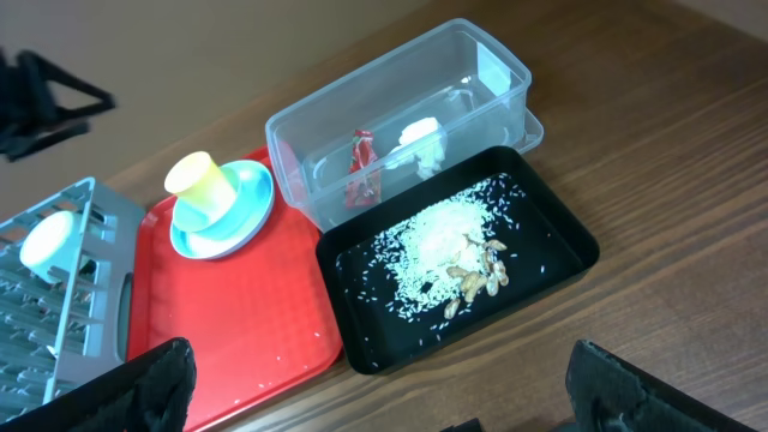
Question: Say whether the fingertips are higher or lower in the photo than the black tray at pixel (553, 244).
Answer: In the photo, the fingertips appear lower than the black tray at pixel (553, 244).

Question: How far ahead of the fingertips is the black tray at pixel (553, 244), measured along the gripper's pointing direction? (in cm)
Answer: Still 29.6 cm.

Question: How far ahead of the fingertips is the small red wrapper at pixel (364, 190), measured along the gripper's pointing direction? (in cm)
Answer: Still 35.9 cm.

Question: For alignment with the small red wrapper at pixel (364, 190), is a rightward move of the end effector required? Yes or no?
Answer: no

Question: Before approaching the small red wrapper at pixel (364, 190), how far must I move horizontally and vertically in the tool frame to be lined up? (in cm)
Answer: Move 2.2 cm left and 9.4 cm down.

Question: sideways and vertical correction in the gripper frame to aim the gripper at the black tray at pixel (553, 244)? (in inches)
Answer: Shift 7.3 in right and 5.2 in down.

